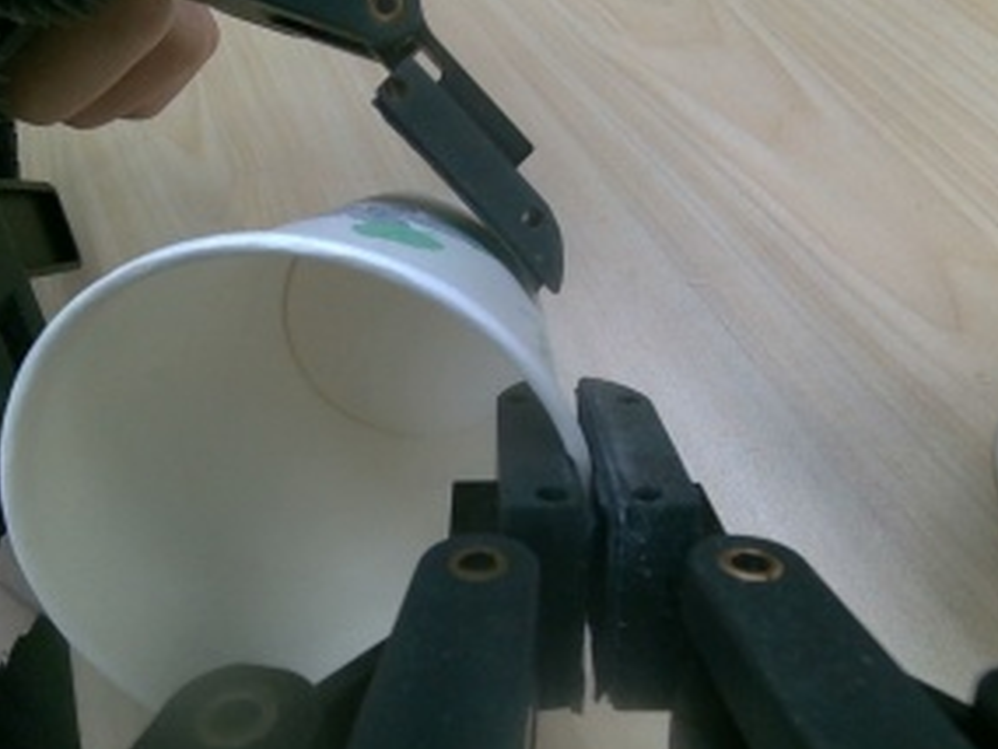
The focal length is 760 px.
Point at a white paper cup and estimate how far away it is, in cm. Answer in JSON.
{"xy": [250, 418], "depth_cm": 14.2}
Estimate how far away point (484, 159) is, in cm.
11.1
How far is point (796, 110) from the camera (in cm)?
23.7
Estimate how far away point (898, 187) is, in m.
0.21
